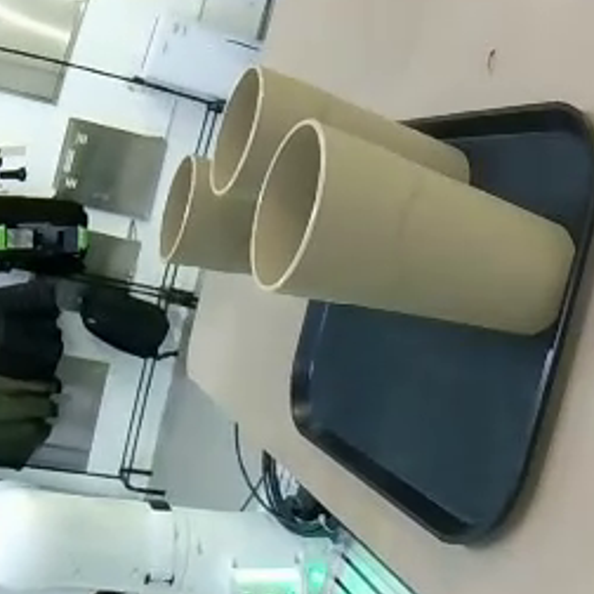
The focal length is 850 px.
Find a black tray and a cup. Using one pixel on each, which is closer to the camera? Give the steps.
Black tray: pixel (425, 408), depth ≈ 56.0 cm
Cup: pixel (357, 225), depth ≈ 37.7 cm
Comparison: 37.7 < 56.0
Closer to the camera: cup
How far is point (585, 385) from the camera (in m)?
0.424
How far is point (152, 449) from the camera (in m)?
4.544
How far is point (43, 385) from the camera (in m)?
3.992
